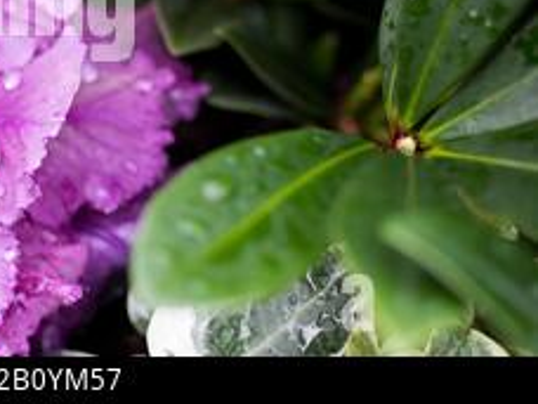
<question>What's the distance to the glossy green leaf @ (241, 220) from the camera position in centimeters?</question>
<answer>Estimated at 50.9 cm.</answer>
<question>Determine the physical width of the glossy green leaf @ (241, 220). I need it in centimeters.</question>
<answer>Probably around 3.7 cm.</answer>
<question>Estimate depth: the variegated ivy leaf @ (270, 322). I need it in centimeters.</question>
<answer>Roughly 57.1 cm from the viewpoint.</answer>
